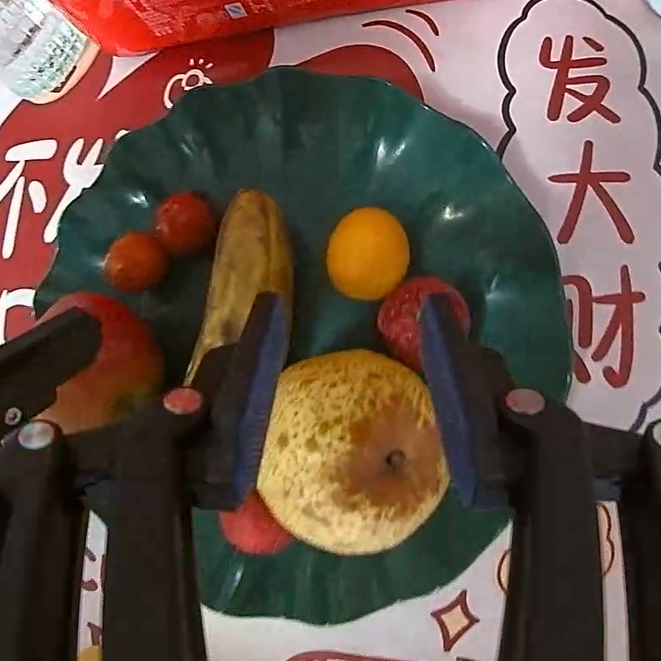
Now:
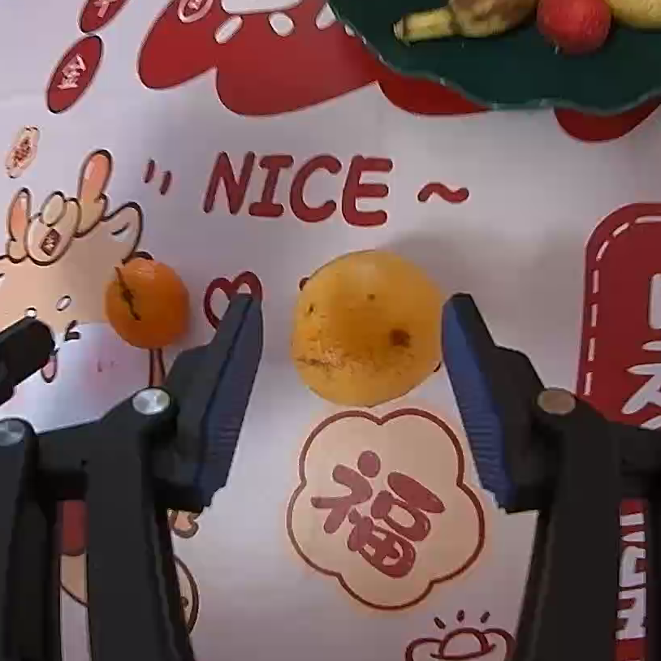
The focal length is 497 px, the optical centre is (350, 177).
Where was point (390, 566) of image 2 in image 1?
out of view
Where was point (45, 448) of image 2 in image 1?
on the gripper
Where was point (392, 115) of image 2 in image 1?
hidden
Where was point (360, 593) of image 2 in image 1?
out of view
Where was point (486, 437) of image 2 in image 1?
on the gripper
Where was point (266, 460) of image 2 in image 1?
out of view
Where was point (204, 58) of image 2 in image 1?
out of view
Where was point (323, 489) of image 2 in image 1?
out of view
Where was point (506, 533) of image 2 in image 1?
out of view
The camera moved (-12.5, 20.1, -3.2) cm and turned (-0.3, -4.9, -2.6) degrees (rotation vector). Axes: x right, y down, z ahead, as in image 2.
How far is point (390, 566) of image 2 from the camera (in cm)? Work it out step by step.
Match in image 1: out of view, so can't triangulate
Estimated depth ≈ 15.3 cm
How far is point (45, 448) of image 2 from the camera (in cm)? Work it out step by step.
Match in image 1: it moves with the camera, so can't triangulate
Estimated depth ≈ 6.7 cm
